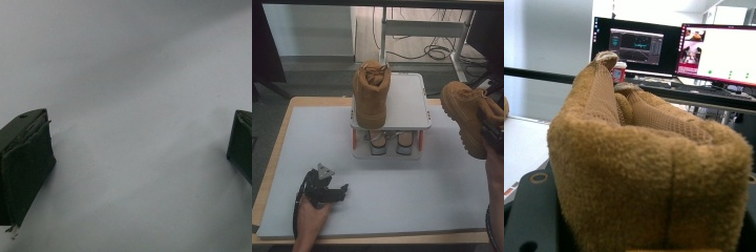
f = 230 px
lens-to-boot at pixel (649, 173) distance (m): 0.05
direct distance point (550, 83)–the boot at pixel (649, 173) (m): 1.81
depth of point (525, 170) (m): 0.25
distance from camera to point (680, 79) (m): 1.72
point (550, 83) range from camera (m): 1.72
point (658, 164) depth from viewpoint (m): 0.06
